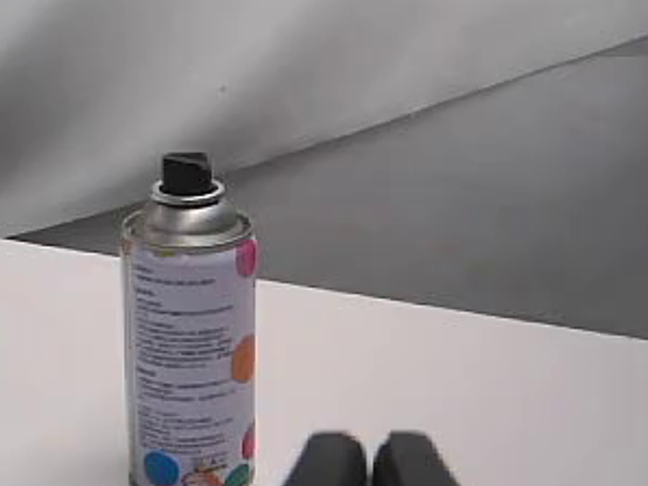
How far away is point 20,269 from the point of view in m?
0.772

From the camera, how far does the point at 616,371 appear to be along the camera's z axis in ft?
2.108

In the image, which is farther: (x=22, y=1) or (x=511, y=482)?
(x=22, y=1)

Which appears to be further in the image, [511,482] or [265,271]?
[265,271]

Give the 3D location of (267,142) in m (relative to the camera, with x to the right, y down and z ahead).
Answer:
(-0.053, -0.094, 1.014)

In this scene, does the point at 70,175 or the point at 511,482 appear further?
the point at 70,175

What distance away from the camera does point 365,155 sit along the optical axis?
3.305ft

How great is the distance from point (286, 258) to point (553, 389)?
1.604 ft

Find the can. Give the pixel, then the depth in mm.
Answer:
(193, 358), 473 mm

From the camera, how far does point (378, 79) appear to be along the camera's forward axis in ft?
3.185

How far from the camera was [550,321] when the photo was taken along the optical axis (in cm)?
102.1

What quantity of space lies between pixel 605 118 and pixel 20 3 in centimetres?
54.5

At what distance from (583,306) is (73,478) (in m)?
0.610

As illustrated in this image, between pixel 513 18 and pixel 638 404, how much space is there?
42.9 centimetres

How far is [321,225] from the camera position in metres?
1.047

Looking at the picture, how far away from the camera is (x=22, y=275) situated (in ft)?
2.490

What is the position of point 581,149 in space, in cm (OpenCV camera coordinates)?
(22.9, -8.3, 95.3)

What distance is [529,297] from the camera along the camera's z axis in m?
1.018
